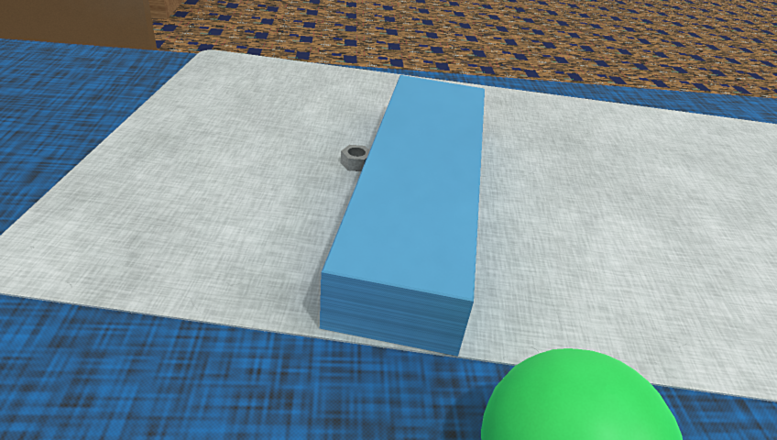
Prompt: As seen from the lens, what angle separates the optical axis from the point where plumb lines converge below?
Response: 53°

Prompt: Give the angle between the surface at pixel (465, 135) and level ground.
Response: 0°

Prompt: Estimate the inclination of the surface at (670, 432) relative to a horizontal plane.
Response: 37°

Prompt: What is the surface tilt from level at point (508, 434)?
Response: 63°

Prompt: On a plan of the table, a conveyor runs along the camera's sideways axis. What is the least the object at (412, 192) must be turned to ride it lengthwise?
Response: 80°

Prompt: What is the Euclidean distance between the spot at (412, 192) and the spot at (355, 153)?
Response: 10.5 centimetres

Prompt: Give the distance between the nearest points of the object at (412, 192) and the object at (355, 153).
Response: 0.5 centimetres

